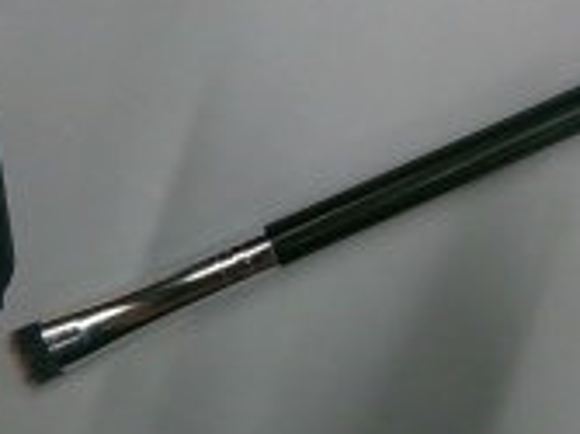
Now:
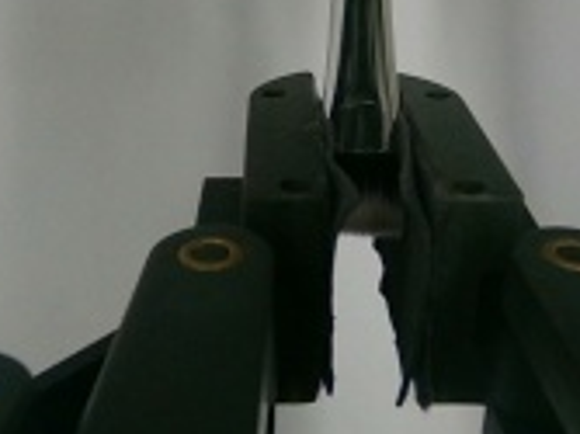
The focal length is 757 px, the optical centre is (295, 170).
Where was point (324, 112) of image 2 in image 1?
moved
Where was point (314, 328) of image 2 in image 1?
on the gripper
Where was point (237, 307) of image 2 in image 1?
on the gripper
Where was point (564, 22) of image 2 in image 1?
out of view
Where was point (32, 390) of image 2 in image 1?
on the gripper
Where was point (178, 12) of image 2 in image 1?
out of view
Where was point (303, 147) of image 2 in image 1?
on the gripper
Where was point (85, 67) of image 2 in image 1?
out of view
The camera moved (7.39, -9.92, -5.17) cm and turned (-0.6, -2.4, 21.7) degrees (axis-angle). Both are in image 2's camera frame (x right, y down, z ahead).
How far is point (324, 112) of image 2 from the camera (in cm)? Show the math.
Same point in image 1: it moved, so can't triangulate
Estimated depth ≈ 10.6 cm
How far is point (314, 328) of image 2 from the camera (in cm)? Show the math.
Same point in image 1: it moves with the camera, so can't triangulate
Estimated depth ≈ 8.7 cm
